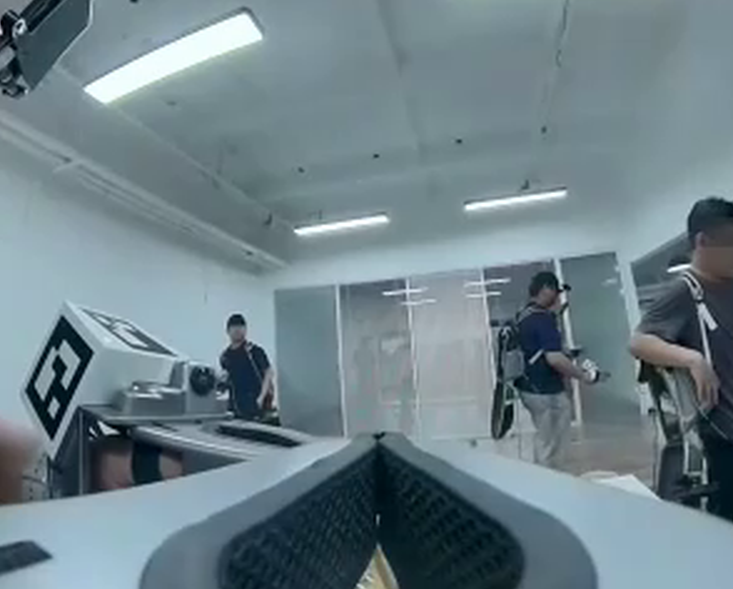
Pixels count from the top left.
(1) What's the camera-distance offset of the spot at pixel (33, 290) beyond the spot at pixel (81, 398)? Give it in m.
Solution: 2.51 m.
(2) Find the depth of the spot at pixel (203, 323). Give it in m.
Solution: 4.66 m.
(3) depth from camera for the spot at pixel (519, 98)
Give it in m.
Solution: 3.42 m.
